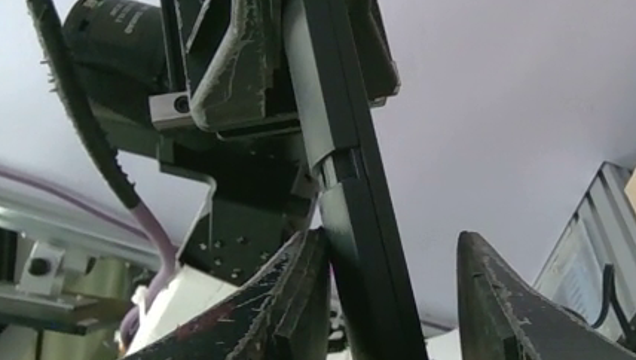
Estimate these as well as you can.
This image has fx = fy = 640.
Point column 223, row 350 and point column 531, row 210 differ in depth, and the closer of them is point column 223, row 350.
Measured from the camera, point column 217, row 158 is 32.1 cm away.
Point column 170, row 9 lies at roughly 22.1 cm from the camera.
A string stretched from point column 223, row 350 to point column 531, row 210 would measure 69.3 cm.
